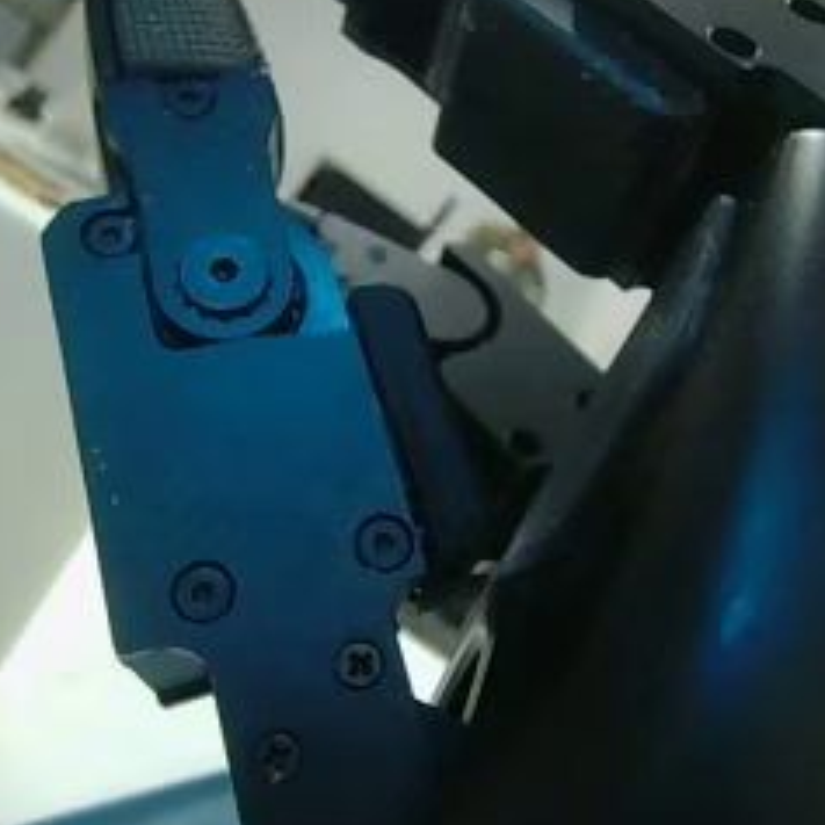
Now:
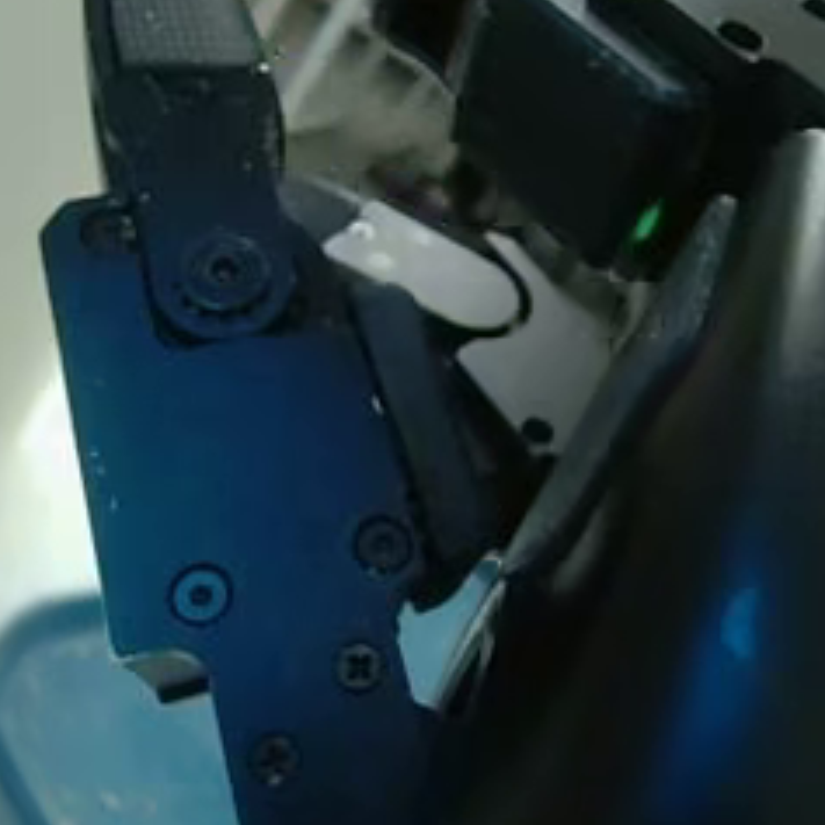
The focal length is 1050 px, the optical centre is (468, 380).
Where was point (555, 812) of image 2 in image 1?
on the gripper
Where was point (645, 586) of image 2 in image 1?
on the gripper
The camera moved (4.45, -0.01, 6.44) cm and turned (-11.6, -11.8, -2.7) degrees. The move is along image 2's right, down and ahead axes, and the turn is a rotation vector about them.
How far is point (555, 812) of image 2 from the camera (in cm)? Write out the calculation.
In image 1: it moves with the camera, so can't triangulate
Depth: about 5.5 cm
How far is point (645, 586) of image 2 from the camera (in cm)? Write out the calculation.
In image 1: it moves with the camera, so can't triangulate
Depth: about 5.7 cm
